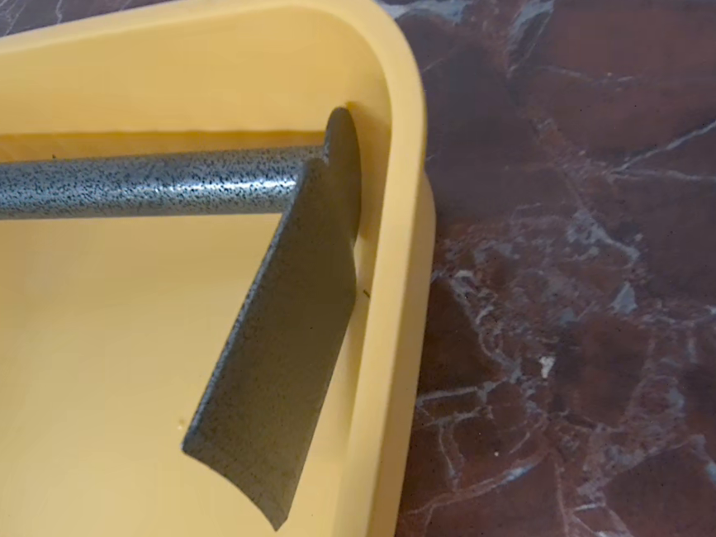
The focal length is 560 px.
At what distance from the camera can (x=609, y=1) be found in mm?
211

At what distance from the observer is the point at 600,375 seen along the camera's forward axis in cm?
17.4

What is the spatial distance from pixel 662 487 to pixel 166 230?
0.21m

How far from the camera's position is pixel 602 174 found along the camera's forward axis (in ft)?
0.63

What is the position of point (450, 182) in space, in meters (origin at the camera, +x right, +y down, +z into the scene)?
(0.033, -0.028, 0.213)

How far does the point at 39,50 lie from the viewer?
0.698 feet

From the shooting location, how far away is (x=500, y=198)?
20.4 cm

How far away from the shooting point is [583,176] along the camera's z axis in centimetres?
19.5

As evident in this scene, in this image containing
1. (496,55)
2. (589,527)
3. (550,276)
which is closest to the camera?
(589,527)

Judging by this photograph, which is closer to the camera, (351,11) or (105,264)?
(351,11)

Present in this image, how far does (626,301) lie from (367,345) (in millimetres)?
96

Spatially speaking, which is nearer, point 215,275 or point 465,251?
point 465,251

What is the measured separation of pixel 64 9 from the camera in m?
0.34

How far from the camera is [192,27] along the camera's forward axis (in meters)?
0.18

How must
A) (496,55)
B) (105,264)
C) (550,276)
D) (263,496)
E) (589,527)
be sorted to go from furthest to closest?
(105,264)
(496,55)
(550,276)
(589,527)
(263,496)

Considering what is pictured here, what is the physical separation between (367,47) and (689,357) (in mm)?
123

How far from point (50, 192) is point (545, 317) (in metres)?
0.19

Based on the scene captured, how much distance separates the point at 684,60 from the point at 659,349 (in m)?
0.09

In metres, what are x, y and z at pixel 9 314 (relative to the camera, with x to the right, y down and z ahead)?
(-0.184, 0.023, 0.282)

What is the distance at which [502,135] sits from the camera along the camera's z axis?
0.691ft

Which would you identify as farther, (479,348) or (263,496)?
(479,348)

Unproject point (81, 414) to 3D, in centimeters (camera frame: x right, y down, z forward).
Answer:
(-12.9, 6.3, 24.4)

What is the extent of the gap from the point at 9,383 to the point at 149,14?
18.7 cm
